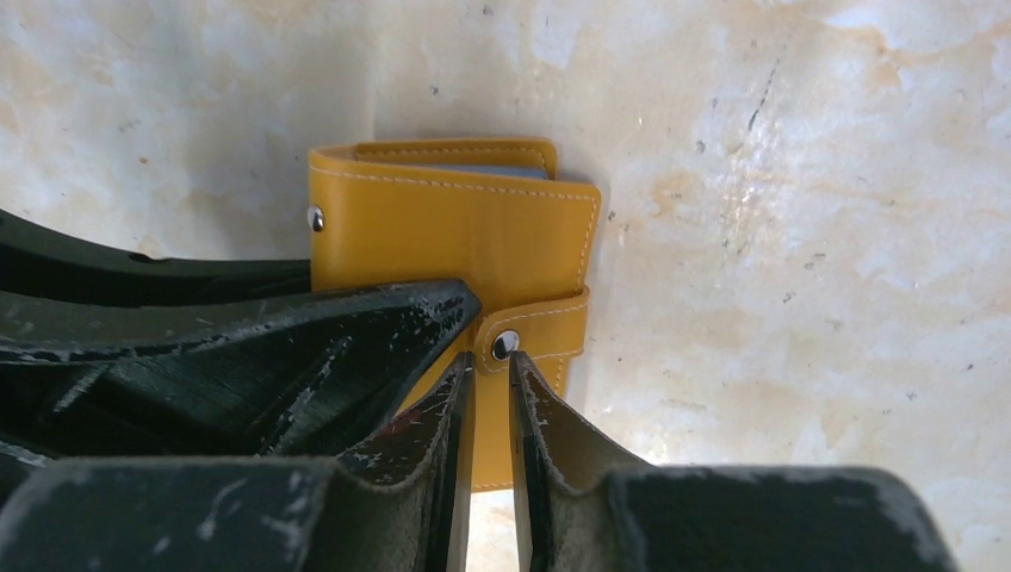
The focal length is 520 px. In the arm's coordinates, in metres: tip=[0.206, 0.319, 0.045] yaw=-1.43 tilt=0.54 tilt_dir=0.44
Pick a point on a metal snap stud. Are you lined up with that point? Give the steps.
Metal snap stud: at (507, 342)
Going straight down, the gripper lands at: (493, 357)
Error right in the image ≈ 0.004 m
Error up in the image ≈ 0.005 m
Image right, in the arm's axes = (cos(yaw), sin(yaw)) = (cos(-1.43), sin(-1.43)) = (0.140, -0.990)
Image up, in the arm's axes = (-sin(yaw), cos(yaw)) = (0.990, 0.140)
Move = error right × image right + error up × image up = 0.004 × (0.140, -0.990) + 0.005 × (0.990, 0.140) = (0.006, -0.003) m
Goal = tip + move = (0.206, 0.319) + (0.006, -0.003) = (0.212, 0.316) m
Length of the move = √(0.006² + (-0.003)²) = 0.007 m
Lined up (within 0.02 m)? 0.007 < 0.02, so yes
